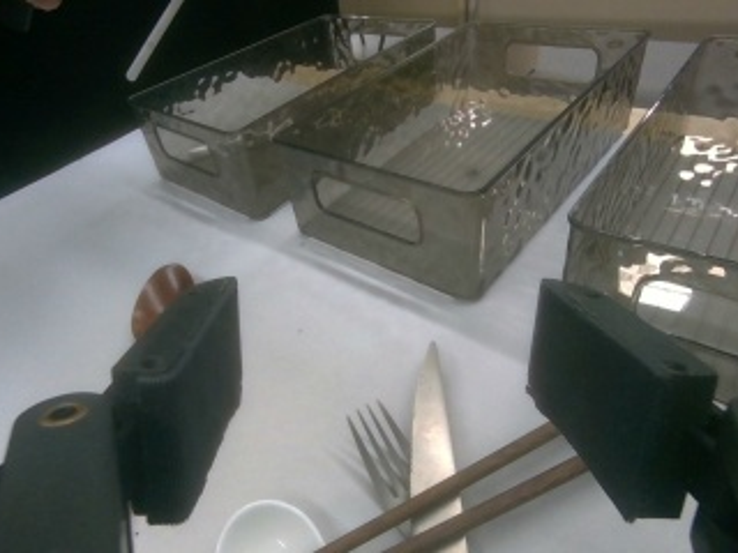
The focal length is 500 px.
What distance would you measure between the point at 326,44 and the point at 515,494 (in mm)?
526

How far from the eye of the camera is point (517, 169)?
27.2 cm

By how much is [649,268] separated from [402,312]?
13.3cm

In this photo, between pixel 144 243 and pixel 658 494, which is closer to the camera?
pixel 658 494

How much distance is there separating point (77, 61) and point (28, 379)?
1.416 ft

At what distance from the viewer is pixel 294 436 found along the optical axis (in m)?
0.245

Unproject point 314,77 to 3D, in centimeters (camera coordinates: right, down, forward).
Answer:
(-6.4, -23.3, 58.2)

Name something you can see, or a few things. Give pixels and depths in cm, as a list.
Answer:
- white spoon (268,528): 19.6 cm
- wooden spoon (157,291): 31.2 cm

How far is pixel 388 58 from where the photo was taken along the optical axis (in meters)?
0.442

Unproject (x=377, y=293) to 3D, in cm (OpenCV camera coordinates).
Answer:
(0.5, 1.1, 31.6)

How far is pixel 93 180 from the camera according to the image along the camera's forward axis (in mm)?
484

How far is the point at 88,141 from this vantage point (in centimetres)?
59.6

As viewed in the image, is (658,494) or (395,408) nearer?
(658,494)

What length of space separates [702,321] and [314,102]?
294mm

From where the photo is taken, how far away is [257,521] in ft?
0.642

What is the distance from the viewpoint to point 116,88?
2.001ft

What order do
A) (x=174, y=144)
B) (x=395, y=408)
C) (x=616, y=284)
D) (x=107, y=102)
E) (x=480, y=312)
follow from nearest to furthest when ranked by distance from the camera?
(x=616, y=284) < (x=395, y=408) < (x=480, y=312) < (x=174, y=144) < (x=107, y=102)

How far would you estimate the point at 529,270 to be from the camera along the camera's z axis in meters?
0.316
